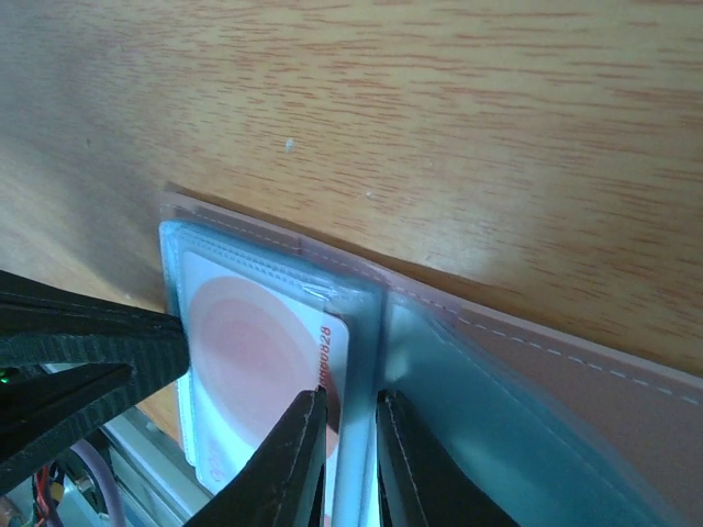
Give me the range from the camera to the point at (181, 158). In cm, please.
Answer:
About 12.5 centimetres
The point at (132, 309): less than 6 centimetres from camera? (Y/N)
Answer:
N
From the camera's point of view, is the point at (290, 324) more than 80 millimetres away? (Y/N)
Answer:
Y
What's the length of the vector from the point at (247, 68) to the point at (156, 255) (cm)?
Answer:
About 8.0 centimetres
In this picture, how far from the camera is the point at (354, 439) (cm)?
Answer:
About 10.0 centimetres
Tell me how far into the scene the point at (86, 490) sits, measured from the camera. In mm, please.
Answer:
About 270 millimetres
